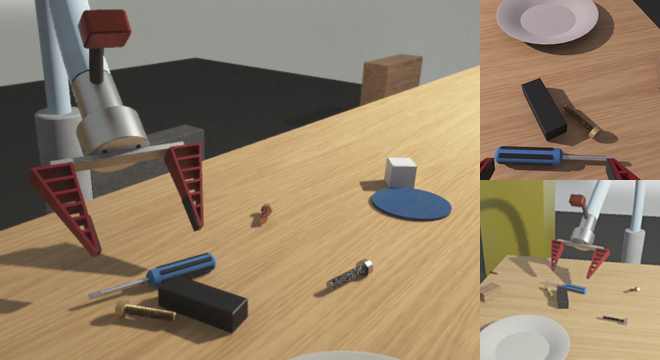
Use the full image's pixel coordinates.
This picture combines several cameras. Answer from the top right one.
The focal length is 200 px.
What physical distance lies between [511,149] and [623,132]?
4.98 inches

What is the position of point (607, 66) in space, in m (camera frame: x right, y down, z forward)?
(0.056, -0.035, 0.293)

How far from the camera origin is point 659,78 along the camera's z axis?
274 mm

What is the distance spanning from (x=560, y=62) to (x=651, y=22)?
194 mm

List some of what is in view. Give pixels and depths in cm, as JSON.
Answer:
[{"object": "bolt", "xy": [583, 122], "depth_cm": 22.4}, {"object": "plate", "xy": [547, 20], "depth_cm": 35.0}, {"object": "block", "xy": [544, 109], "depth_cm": 22.1}, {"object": "screwdriver", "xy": [539, 156], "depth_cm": 19.1}]

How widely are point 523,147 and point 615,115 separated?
11.5cm

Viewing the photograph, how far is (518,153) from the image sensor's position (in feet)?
0.631

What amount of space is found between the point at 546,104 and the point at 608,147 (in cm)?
8.5

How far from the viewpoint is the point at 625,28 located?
349 mm

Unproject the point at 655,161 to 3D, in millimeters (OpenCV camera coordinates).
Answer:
(91, 75, 212)

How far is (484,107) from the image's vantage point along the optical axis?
0.792ft

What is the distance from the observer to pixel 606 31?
0.342 m

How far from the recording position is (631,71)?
0.948 feet

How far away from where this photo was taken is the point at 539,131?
0.226 meters

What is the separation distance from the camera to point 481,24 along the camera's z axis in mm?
341
